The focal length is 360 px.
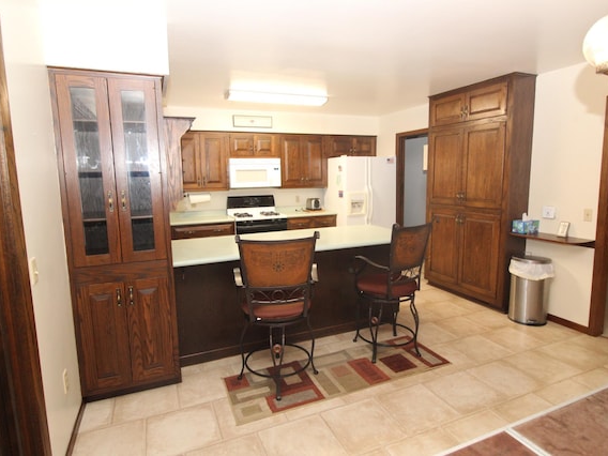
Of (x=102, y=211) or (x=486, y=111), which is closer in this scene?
(x=102, y=211)

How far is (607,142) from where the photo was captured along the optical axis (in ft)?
10.1

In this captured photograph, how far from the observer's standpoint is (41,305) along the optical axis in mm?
1697

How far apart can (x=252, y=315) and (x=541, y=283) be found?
289 cm

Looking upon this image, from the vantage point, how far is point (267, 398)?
7.95 ft

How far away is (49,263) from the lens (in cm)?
189

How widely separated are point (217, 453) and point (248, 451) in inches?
6.6

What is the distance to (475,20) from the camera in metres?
2.39

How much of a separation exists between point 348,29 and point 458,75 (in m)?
1.69

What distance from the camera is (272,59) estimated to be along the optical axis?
3133 millimetres

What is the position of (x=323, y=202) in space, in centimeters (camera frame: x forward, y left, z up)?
(614, -34, 43)

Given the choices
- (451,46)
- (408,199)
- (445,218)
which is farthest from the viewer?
(408,199)

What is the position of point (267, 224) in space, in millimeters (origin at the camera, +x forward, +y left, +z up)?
(5246, 540, 55)

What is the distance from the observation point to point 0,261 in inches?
55.4

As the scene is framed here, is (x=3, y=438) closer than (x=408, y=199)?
Yes

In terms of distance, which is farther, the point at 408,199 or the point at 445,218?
the point at 408,199

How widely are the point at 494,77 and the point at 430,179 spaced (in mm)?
1347

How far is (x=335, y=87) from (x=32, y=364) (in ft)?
12.2

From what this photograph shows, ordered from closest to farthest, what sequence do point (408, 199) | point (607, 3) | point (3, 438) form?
point (3, 438)
point (607, 3)
point (408, 199)

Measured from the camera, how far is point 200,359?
113 inches

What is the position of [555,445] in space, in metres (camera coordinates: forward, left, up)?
(1.83, -1.28, -1.11)

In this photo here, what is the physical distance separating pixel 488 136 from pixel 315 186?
2745 millimetres

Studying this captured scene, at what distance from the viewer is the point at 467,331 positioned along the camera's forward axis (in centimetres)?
342
